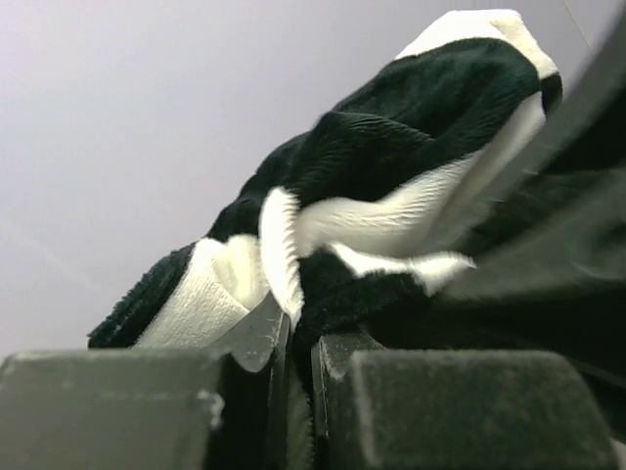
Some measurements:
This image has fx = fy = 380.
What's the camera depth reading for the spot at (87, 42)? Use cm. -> 46.6 cm
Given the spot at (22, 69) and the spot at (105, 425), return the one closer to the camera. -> The spot at (105, 425)
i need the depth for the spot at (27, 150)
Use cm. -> 46.4 cm
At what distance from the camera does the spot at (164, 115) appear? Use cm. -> 50.4 cm
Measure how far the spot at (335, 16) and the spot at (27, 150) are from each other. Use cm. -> 44.3 cm
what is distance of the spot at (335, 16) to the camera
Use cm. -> 54.2 cm
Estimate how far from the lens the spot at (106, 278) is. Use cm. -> 50.9 cm
